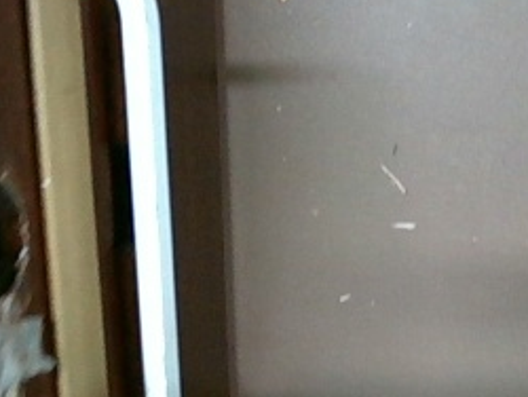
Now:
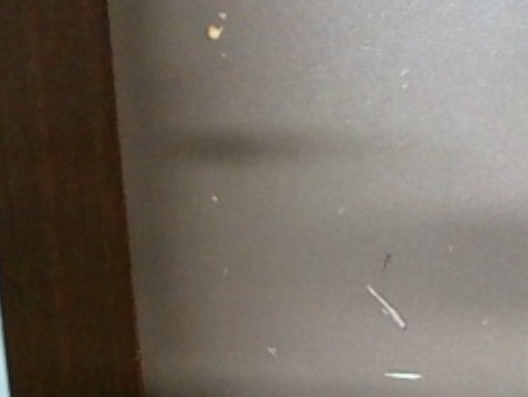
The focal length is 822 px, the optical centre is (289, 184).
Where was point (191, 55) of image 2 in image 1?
[268, 11]
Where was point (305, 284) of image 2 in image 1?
[339, 165]
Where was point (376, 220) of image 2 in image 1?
[389, 122]
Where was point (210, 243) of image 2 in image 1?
[275, 139]
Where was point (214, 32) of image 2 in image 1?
out of view
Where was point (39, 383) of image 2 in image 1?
[181, 211]
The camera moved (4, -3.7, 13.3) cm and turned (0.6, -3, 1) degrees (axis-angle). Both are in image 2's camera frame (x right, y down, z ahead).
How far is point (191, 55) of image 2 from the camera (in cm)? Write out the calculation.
Same point in image 1: (268, 11)
Lens distortion: small
Corrected for the turn = (268, 11) rotated by (-0.6, 3, -1) degrees = (308, 20)
Disparity in x = 308 - 191 = 117 px
Pixels from centre = 308 - 289 = 19 px
Depth = (focal length * move right - pixels from centre * move ahead) / disparity = (822 * 4 - 19 * 13.3) / 117 = (3288 - 252.7) / 117 = 3035.3 / 117 = 25.9 cm
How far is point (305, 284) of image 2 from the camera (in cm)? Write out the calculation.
Same point in image 1: (339, 165)
Lens distortion: small
Corrected for the turn = (339, 165) rotated by (-0.6, 3, -1) degrees = (382, 172)
Disparity in y = 172 - 284 = -112 px
Pixels from centre = 172 - 184 = -12 px
Depth = (focal length * move down - pixels from centre * move ahead) / disparity = (822 * (-3.7) - (-12) * 13.3) / (-112) = (-3041.4 - (-159.6)) / (-112) = -2881.8 / (-112) = 25.7 cm
